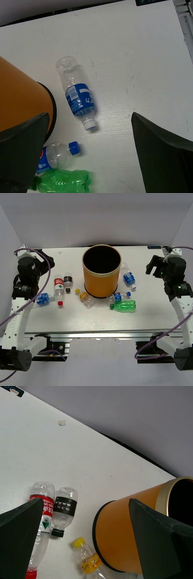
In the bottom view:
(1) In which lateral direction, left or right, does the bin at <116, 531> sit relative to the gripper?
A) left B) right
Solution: B
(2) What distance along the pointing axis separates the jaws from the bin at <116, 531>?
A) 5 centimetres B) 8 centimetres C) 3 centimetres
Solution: B
